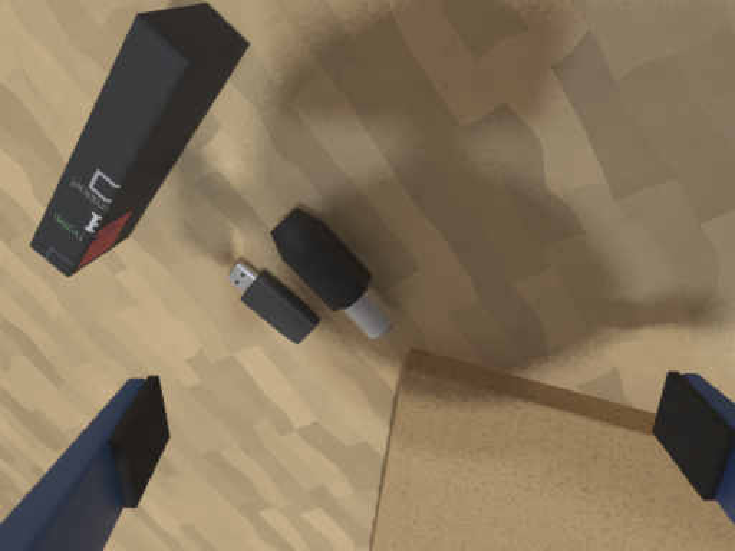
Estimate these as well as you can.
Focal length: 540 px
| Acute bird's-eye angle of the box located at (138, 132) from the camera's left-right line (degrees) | 50 degrees |
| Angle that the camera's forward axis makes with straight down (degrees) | 35 degrees |
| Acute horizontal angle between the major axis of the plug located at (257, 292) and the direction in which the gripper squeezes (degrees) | 38 degrees |
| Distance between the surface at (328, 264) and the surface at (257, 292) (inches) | 1.2 inches |
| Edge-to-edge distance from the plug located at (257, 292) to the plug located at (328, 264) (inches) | 0.5 inches |
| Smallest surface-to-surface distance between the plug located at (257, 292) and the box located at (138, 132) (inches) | 1.2 inches |
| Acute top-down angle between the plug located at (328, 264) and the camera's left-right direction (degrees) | 46 degrees |
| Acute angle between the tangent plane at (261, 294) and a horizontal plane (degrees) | 2 degrees |
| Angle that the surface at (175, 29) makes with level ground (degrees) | 90 degrees |
